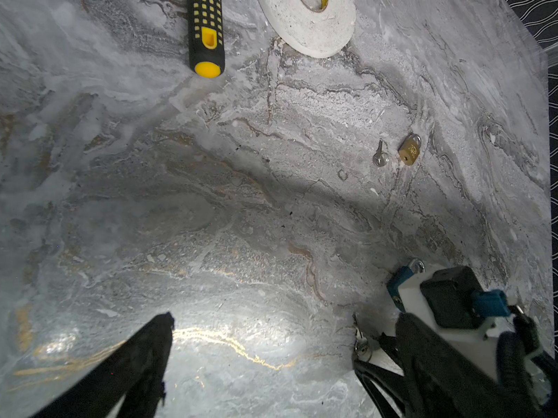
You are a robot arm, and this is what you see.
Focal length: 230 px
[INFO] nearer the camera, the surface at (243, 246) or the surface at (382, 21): the surface at (243, 246)
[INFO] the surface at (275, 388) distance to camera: 212 millimetres
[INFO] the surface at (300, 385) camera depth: 223 millimetres
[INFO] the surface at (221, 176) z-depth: 193 millimetres
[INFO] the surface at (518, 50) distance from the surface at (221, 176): 721 millimetres
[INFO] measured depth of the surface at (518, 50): 487 millimetres
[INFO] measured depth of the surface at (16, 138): 140 millimetres
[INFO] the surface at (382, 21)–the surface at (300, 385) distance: 399 millimetres
